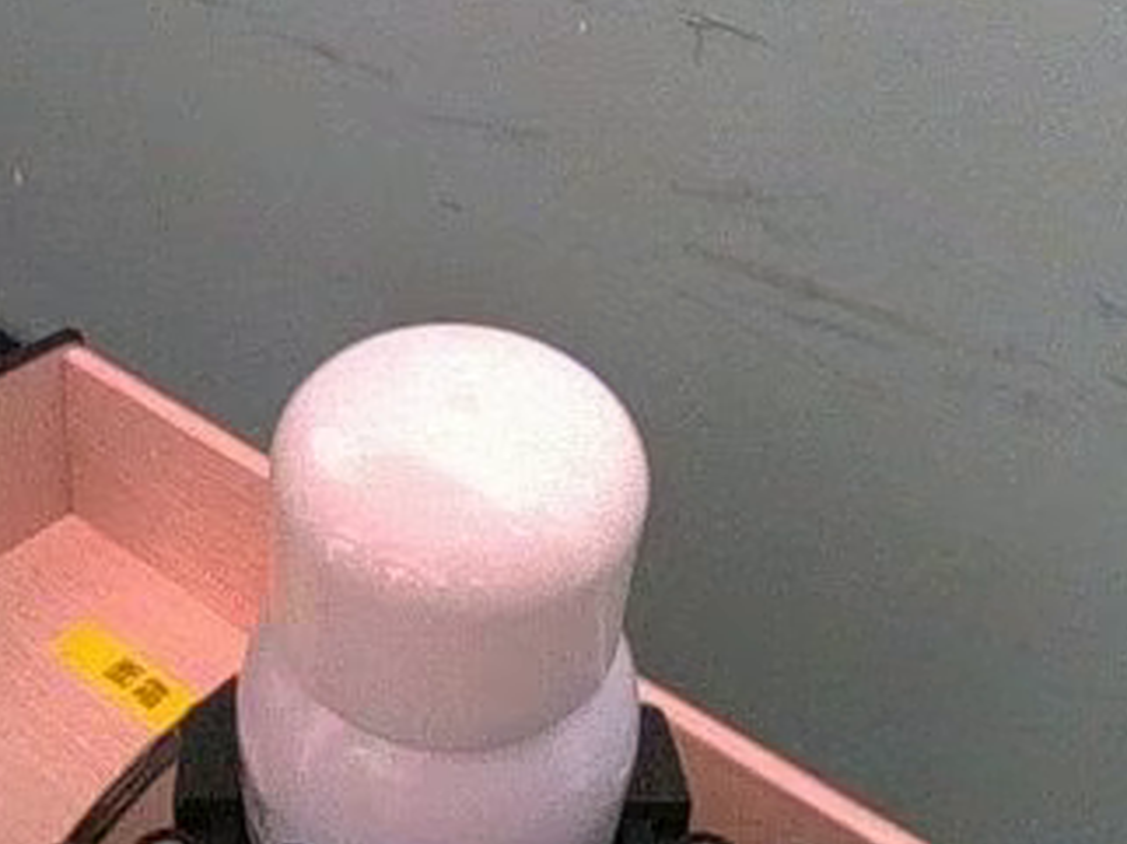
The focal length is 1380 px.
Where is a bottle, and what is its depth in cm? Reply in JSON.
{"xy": [435, 681], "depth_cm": 11.7}
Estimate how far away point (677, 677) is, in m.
0.432
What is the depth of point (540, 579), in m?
0.111
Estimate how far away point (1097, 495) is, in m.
0.322
